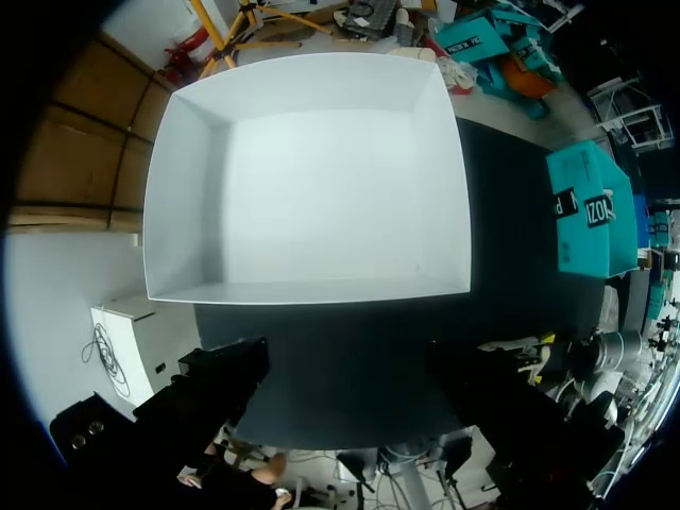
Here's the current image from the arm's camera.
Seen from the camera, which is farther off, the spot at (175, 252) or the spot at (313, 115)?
the spot at (313, 115)
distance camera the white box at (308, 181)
about 0.337 m
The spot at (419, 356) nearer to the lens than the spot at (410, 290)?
no
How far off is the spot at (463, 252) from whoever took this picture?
about 0.222 m
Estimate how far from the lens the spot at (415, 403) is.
about 0.347 m
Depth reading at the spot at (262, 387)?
about 0.344 m
